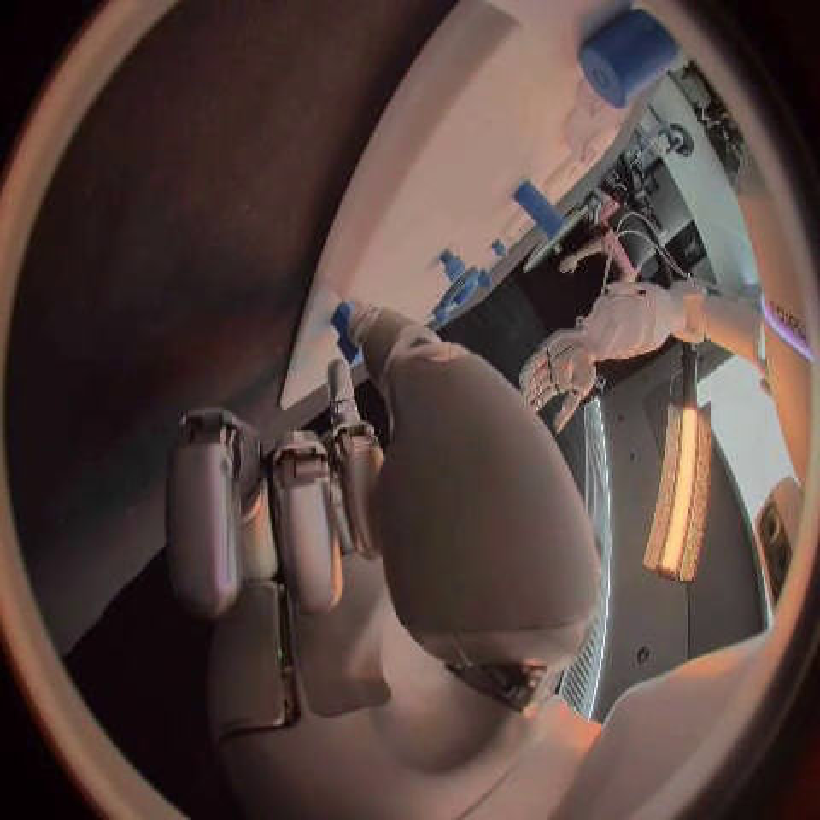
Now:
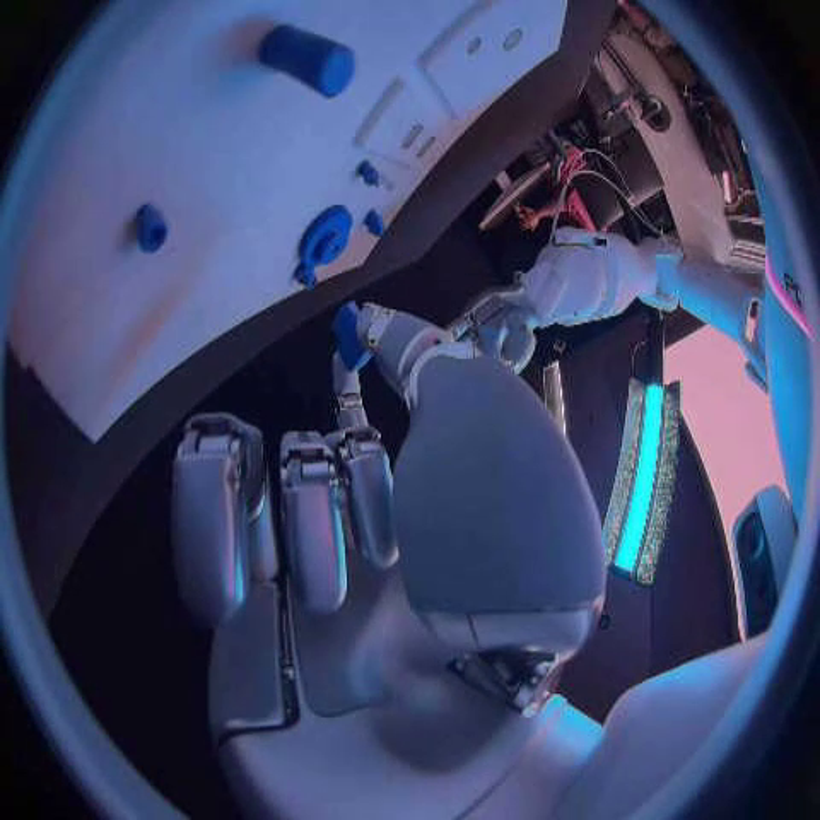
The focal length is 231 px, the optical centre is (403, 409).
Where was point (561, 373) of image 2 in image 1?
[601, 410]
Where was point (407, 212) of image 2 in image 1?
[494, 267]
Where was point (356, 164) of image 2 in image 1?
[492, 240]
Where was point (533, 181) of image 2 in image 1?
[573, 224]
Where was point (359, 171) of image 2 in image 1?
[491, 244]
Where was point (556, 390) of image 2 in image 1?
[597, 427]
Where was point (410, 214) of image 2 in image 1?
[495, 268]
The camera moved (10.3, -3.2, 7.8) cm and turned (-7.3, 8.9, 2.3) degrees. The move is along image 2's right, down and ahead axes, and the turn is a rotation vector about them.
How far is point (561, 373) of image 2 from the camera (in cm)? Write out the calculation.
Match in image 1: (601, 410)
Lens distortion: too large to triangulate
Depth: about 275.1 cm
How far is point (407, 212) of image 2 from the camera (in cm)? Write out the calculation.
Match in image 1: (494, 267)
Lens distortion: too large to triangulate
Depth: about 32.3 cm
